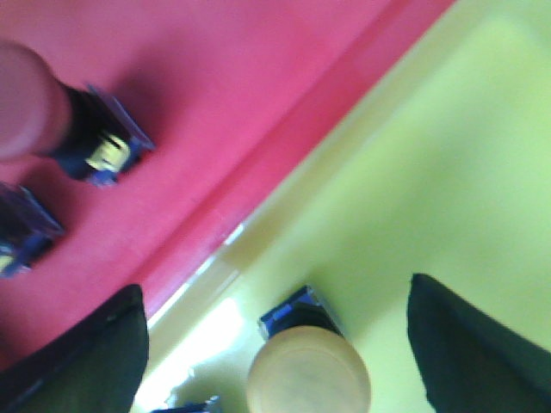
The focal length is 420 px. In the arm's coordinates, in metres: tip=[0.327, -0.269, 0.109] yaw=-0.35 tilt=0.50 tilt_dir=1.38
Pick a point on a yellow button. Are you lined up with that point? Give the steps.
Yellow button: at (306, 370)
Where the gripper would land: (298, 286)
Gap right in the image ≈ 0.006 m
Gap up in the image ≈ -0.019 m
Image right, in the arm's axes = (cos(yaw), sin(yaw)) = (cos(-0.35), sin(-0.35)) = (0.939, -0.343)
Image up, in the arm's axes = (-sin(yaw), cos(yaw)) = (0.343, 0.939)
Move = gap right · image right + gap up · image up = 0.006 · (0.939, -0.343) + (-0.019) · (0.343, 0.939) = (-0.001, -0.020) m
New position = tip + move = (0.327, -0.269) + (-0.001, -0.020) = (0.326, -0.289) m
Distance to move = √((-0.001)² + (-0.020)²) = 0.02002 m
Lined up (within 0.02 m)? 0.02002 ≥ 0.02, so no
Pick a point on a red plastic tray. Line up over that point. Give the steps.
Red plastic tray: at (236, 85)
Where the gripper would land: (298, 286)
Gap right in the image ≈ -0.027 m
Gap up in the image ≈ 0.099 m
Image right, in the arm's axes = (cos(yaw), sin(yaw)) = (cos(-0.35), sin(-0.35)) = (0.939, -0.343)
Image up, in the arm's axes = (-sin(yaw), cos(yaw)) = (0.343, 0.939)
Move = gap right · image right + gap up · image up = -0.027 · (0.939, -0.343) + 0.099 · (0.343, 0.939) = (0.009, 0.102) m
New position = tip + move = (0.327, -0.269) + (0.009, 0.102) = (0.336, -0.167) m
Distance to move = √(0.009² + 0.102²) = 0.102 m
Lined up to begin with (within 0.02 m)? 0.102 ≥ 0.02, so no
